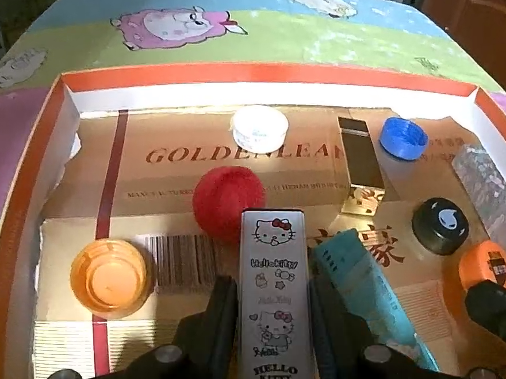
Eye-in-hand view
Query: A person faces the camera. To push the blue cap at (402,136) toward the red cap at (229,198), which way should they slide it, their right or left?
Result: right
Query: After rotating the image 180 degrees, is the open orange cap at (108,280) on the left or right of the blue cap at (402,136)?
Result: right
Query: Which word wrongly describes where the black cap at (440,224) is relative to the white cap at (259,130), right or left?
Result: left
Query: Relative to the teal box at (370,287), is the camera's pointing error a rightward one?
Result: no
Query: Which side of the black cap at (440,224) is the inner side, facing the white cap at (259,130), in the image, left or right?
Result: left
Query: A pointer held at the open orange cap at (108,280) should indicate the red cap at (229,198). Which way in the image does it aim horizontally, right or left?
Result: right
